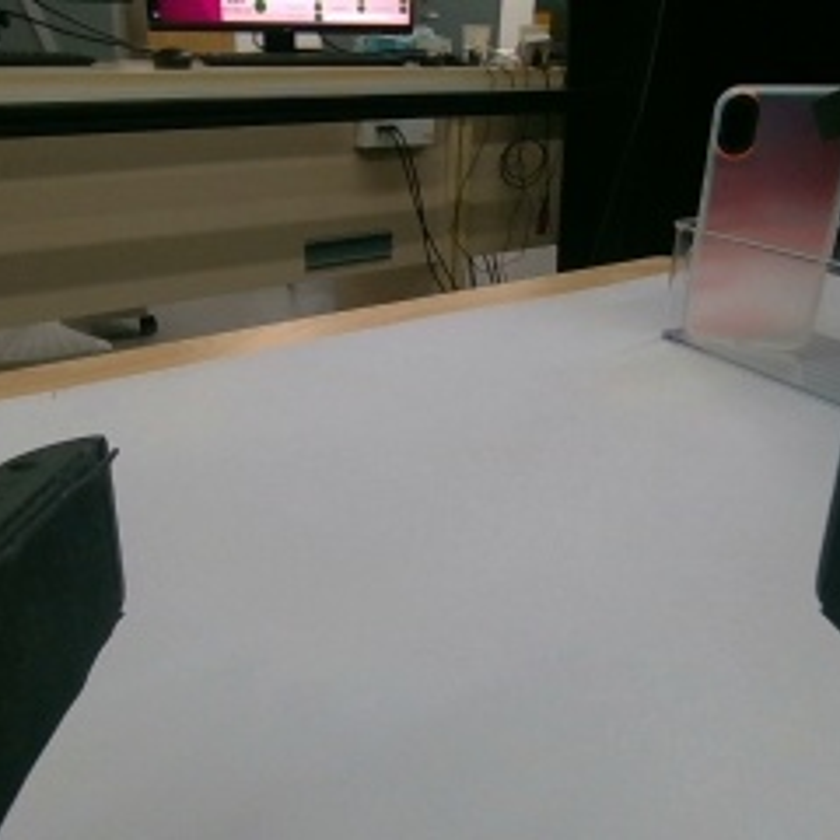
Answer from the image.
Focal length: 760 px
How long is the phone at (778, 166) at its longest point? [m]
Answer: 0.141
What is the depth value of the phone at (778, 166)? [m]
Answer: 0.422
